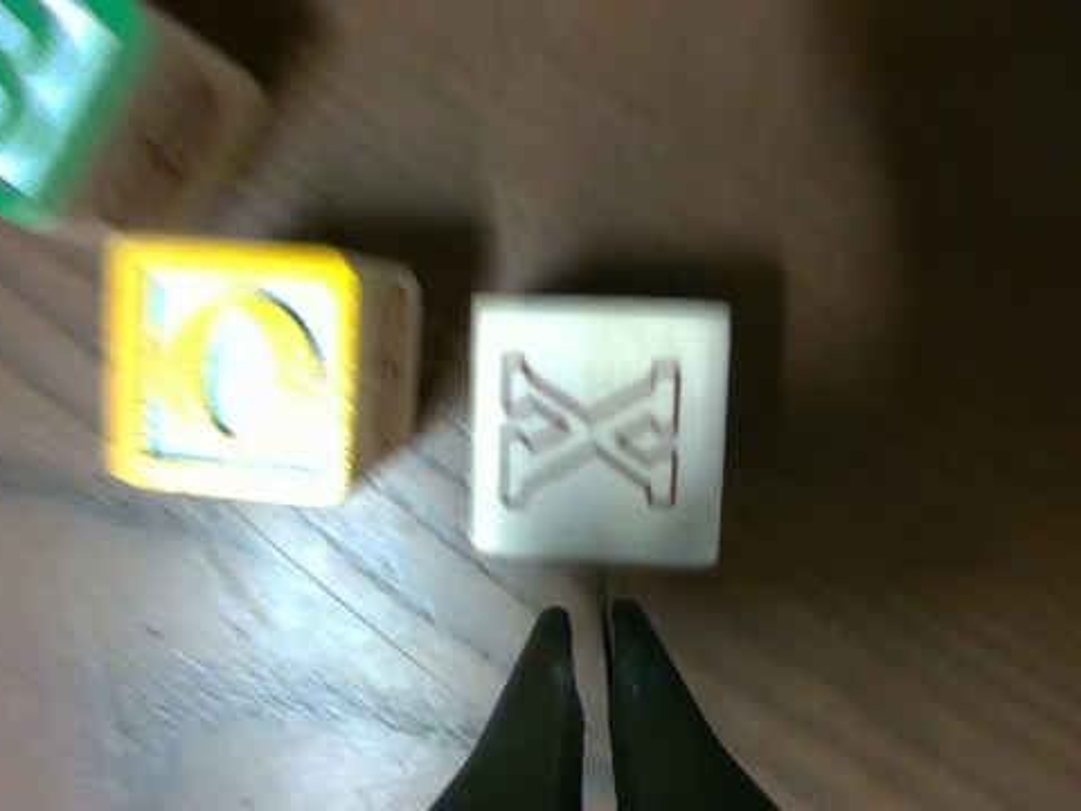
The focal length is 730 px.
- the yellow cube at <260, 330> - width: 0.04 m
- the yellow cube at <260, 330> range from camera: 0.08 m
